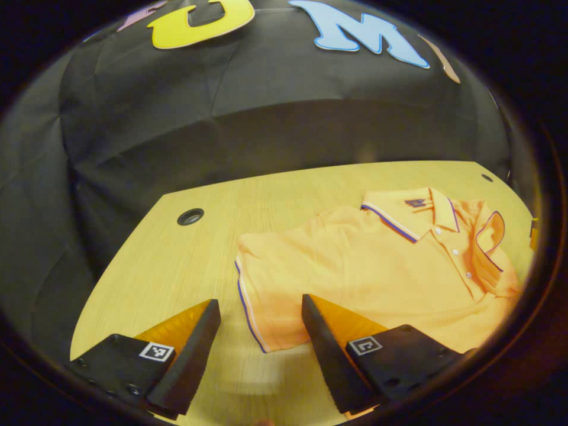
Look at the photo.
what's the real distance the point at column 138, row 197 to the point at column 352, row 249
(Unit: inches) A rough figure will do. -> about 25 inches
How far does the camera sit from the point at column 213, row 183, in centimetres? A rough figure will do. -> about 50 centimetres
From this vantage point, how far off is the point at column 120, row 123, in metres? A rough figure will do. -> about 0.33 metres
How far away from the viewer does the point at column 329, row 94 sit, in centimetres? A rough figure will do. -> about 36 centimetres
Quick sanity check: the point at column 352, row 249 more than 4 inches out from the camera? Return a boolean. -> true
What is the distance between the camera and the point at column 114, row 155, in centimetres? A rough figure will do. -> about 38 centimetres
